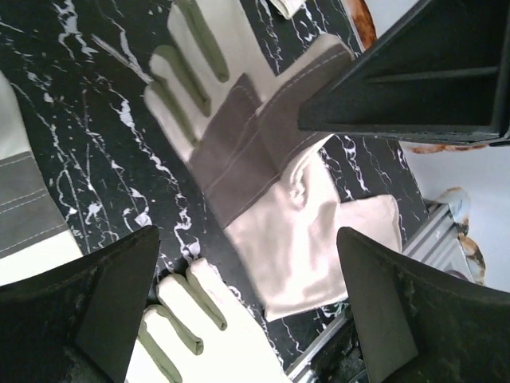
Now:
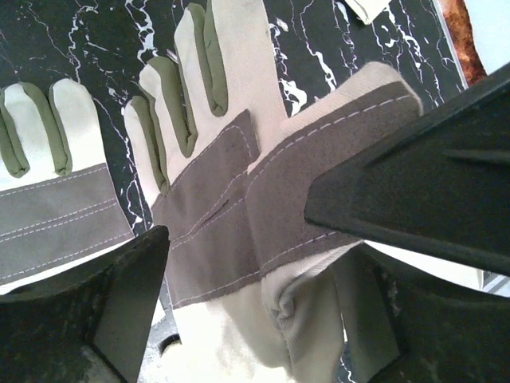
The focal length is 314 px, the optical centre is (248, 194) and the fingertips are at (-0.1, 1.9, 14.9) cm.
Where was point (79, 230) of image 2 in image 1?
[4, 225]
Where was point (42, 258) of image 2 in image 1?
out of view
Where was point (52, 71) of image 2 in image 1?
out of view
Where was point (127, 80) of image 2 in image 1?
[49, 65]
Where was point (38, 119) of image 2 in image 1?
out of view
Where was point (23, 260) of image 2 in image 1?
out of view
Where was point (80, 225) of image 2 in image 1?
[4, 219]
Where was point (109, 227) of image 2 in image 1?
[40, 220]
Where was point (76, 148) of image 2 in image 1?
out of view
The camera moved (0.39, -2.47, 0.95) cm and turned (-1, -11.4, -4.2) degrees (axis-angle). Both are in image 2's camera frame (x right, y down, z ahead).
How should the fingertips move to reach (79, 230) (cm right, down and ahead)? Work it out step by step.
Same point in image 1: (4, 225)
Lens distortion: small
With the camera's turn undone = (4, 225) rotated by (1, 11.4, 4.2) degrees = (91, 202)
Parallax in y = 202 - 230 = -28 px
Pixels from centre = 202 - 194 = 8 px
Depth = (focal length * move down - pixels from centre * move ahead) / parallax = (314 * (-2.47) - 8 * 0.95) / (-28) = (-775.58 - 7.6) / (-28) = -783.18 / (-28) = 28.0 cm
Right of the camera: about -15.3 cm
Down from the camera: about 3.3 cm
Offset = (right, down, depth) - fingertips = (-15.3, 3.3, 28.0) - (-0.1, 1.9, 14.9) = (-15.2, 1.4, 13.1) cm
If I closed now, would that point be between the fingertips? no
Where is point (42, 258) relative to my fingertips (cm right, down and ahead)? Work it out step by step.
Same point in image 1: out of view, so can't triangulate
Depth by eye: about 26.8 cm
Right of the camera: about -17.9 cm
Down from the camera: about 5.5 cm
Offset = (right, down, depth) - fingertips = (-17.9, 5.5, 26.8) - (-0.1, 1.9, 14.9) = (-17.8, 3.6, 11.9) cm
If I closed now, would that point be between the fingertips? no
